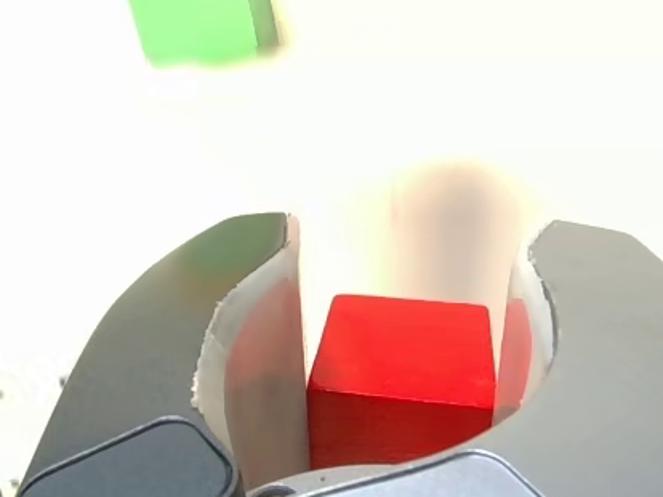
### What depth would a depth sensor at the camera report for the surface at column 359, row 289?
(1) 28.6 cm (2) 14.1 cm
(1)

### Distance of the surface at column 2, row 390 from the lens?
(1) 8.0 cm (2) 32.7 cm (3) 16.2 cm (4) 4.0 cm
(2)

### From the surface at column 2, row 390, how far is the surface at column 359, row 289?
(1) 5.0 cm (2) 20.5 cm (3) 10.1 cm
(2)

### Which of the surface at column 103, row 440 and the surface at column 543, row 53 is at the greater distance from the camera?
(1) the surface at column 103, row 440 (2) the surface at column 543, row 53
(2)

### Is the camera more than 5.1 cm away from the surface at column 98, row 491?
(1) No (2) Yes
(2)

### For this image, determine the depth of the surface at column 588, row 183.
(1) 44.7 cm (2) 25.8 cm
(2)

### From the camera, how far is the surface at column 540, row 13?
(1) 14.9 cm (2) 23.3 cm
(2)

